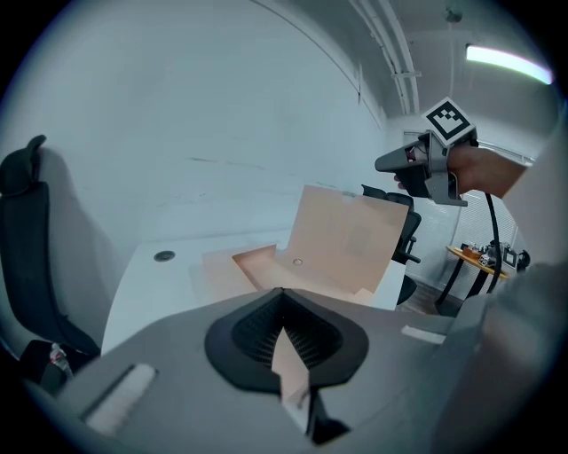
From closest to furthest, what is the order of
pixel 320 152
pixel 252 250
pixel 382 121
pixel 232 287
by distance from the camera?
pixel 232 287 → pixel 252 250 → pixel 320 152 → pixel 382 121

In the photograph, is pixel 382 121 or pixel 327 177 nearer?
pixel 327 177

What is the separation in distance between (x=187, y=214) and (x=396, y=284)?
0.784 m

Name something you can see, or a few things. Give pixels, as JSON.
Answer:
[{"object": "folder", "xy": [342, 244]}]

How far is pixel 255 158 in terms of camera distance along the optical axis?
0.550 meters

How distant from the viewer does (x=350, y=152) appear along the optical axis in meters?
1.032

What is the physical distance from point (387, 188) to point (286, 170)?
221.7 cm

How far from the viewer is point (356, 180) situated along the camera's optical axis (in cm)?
122.6

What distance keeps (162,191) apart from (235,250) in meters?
0.345

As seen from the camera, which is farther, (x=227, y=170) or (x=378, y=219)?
(x=227, y=170)

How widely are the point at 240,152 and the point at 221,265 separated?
45.6 centimetres

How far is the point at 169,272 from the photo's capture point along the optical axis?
0.273 m

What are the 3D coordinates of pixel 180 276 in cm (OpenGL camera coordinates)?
(-25.8, -13.0, -27.6)

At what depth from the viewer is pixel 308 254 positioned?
0.417 m

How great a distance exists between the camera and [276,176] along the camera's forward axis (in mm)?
647

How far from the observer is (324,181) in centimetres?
89.7

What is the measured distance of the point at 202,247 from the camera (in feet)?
1.404

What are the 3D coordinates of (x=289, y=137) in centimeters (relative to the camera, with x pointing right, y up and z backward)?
(3.3, 45.1, -62.5)
